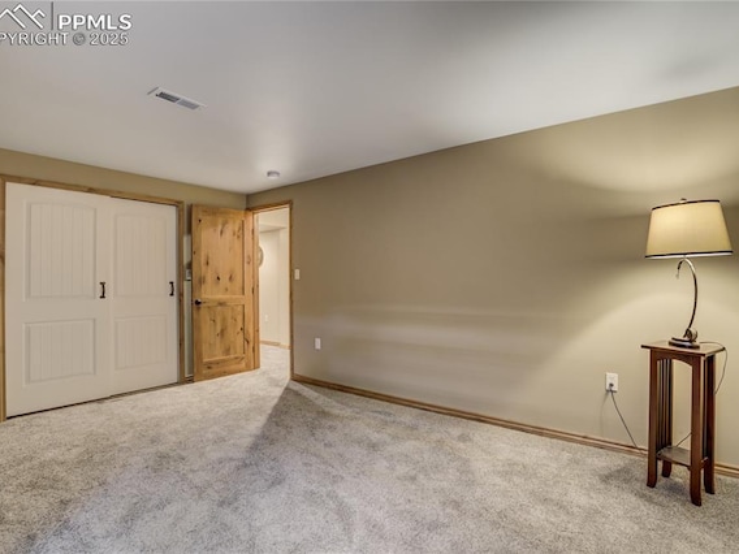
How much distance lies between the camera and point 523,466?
238cm

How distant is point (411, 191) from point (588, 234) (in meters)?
1.54

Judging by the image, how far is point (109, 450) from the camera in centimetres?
273

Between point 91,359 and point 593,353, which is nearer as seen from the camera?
point 593,353

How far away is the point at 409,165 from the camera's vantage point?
143 inches

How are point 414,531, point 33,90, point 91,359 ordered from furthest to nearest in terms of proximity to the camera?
point 91,359 → point 33,90 → point 414,531

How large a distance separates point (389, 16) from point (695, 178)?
2061mm

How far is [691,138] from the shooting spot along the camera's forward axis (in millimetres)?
2345

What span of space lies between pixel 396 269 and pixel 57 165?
322 cm

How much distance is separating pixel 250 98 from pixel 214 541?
2342mm

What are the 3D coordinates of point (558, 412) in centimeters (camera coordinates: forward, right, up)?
(280, 136, -98)

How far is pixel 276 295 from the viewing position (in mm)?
7305

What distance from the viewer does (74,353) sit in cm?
380

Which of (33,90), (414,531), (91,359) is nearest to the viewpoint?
(414,531)

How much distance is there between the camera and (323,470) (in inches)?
93.4

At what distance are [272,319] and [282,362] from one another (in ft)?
5.99

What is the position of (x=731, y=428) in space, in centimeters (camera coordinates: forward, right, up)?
(221, 210, -88)

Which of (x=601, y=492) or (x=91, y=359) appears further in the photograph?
(x=91, y=359)

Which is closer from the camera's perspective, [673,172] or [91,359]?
[673,172]

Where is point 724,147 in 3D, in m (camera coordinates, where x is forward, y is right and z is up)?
(2.25, 2.08, 0.76)

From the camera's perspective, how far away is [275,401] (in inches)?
149

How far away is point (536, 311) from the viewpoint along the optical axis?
2.92 m

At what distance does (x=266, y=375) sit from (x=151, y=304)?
1492 mm
